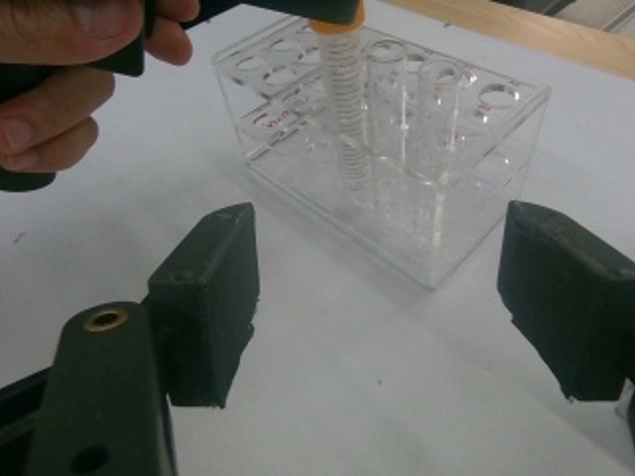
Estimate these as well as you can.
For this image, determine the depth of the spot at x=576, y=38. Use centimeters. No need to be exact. approx. 37cm
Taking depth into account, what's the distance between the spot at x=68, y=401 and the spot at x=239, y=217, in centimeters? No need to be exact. approx. 5cm
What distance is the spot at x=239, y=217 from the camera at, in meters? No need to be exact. approx. 0.09m
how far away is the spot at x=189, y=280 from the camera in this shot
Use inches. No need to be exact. approx. 3in
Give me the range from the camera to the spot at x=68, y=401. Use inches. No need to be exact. approx. 2in
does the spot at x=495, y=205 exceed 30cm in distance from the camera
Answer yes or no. no
